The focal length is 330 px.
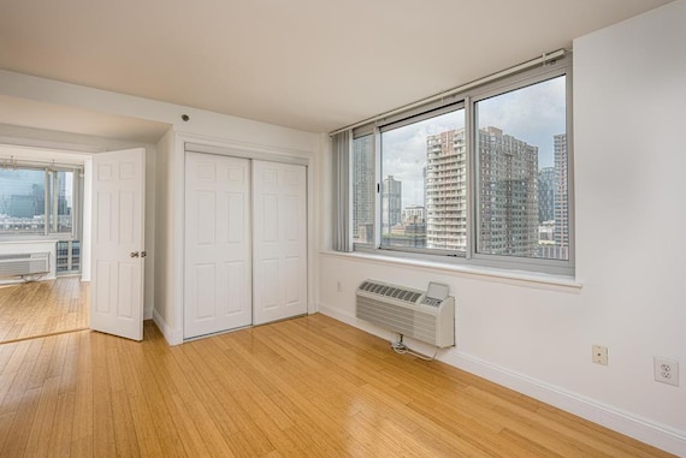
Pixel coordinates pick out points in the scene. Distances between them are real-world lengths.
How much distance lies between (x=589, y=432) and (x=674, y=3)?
2.48m

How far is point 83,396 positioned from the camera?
7.78 feet

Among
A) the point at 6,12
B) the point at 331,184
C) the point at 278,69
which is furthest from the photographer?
the point at 331,184

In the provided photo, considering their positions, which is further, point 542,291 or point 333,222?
point 333,222

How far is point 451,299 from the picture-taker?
114 inches

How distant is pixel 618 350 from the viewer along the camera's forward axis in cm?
204

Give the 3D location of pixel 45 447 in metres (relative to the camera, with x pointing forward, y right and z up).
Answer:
(1.84, -1.67, -1.23)

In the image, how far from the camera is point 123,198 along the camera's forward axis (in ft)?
11.7

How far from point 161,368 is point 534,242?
10.6ft

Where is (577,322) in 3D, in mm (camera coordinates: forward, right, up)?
(2194, 1523, -611)

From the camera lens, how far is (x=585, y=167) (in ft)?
7.08

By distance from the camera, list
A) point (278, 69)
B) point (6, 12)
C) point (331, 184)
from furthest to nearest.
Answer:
1. point (331, 184)
2. point (278, 69)
3. point (6, 12)

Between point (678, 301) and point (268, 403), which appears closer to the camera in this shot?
point (678, 301)

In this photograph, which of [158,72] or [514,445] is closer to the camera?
[514,445]

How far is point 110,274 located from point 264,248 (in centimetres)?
169

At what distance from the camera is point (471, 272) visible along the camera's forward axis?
272 cm

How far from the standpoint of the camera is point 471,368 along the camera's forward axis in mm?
2783

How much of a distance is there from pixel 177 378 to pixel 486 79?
3479 mm

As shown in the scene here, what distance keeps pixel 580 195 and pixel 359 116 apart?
7.64 ft

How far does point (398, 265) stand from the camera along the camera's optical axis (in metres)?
3.36

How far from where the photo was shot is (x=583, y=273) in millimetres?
2167

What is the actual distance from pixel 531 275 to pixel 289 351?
7.24 ft

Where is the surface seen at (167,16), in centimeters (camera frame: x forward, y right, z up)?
(189, -101, 123)
